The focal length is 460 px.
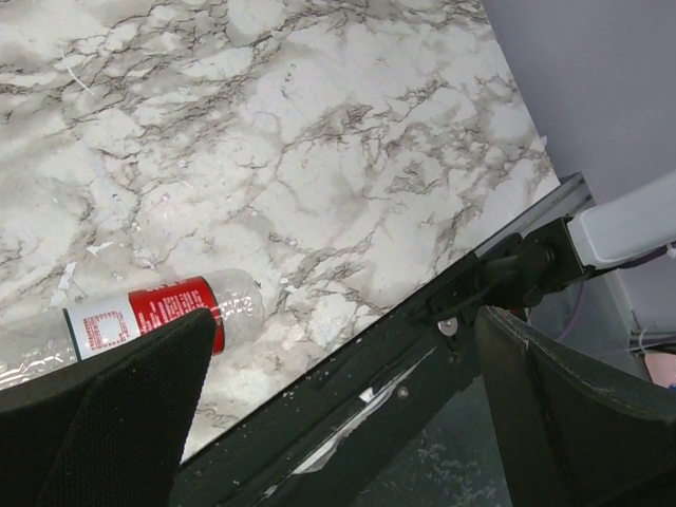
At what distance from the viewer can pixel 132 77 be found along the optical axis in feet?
1.29

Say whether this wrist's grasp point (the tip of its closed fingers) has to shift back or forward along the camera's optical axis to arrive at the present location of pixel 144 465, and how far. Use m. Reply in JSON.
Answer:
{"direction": "back", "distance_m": 0.045}

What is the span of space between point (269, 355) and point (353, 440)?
11.8 cm

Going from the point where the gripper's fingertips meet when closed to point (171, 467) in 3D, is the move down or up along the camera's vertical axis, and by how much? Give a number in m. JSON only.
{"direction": "down", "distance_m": 0.034}

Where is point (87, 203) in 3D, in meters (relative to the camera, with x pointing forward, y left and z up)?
(0.359, 0.190, 0.038)

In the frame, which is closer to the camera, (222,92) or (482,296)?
(222,92)

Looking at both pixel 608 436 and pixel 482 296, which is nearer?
pixel 608 436

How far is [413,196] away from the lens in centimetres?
53.3

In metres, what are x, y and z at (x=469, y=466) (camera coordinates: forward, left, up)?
(0.503, -0.149, -0.240)

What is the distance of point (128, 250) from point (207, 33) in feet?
0.72

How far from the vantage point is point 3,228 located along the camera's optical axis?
330 millimetres

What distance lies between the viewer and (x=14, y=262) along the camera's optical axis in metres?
0.33

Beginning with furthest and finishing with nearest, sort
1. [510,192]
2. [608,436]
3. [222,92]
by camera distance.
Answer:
[510,192] → [222,92] → [608,436]

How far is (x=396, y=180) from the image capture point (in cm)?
52.5

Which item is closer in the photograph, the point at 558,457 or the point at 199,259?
the point at 558,457

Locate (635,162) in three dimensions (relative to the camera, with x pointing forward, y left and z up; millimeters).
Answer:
(649, -441, 136)

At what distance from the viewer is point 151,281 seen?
0.37 meters

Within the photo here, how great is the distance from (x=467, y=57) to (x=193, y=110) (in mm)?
406

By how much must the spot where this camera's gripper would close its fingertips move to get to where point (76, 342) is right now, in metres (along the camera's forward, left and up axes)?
(0.137, 0.161, -0.034)

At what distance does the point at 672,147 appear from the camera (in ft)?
1.98

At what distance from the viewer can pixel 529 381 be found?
10.1cm

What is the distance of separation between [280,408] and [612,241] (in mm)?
337

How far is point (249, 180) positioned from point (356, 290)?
15.1 cm

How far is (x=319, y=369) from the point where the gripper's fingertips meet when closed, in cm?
30.0

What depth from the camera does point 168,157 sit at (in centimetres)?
39.7

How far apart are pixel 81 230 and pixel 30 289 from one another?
5.4 centimetres

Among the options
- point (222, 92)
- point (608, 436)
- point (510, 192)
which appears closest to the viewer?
point (608, 436)
